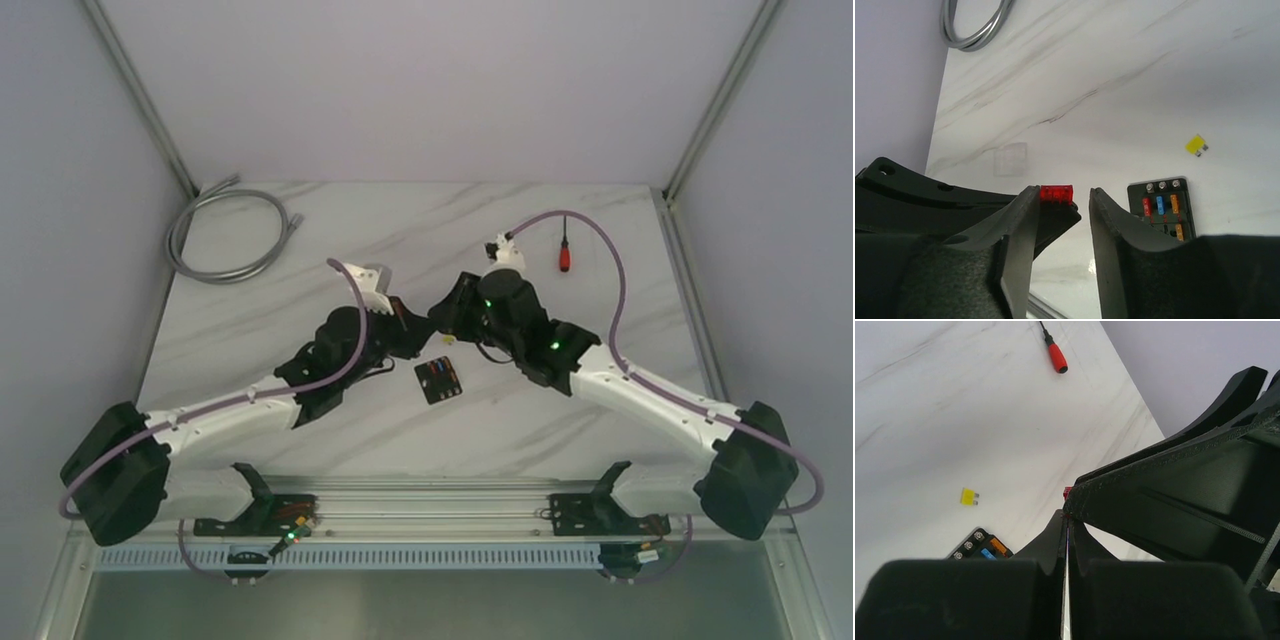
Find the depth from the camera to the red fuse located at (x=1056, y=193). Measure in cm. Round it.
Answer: 15
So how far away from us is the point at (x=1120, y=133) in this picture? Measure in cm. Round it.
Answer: 35
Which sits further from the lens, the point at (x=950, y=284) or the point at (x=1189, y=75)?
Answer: point at (x=1189, y=75)
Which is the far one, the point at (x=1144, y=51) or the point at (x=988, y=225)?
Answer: point at (x=1144, y=51)
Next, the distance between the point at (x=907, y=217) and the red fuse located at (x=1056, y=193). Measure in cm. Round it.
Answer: 8
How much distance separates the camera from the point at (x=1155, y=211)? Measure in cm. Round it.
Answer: 29
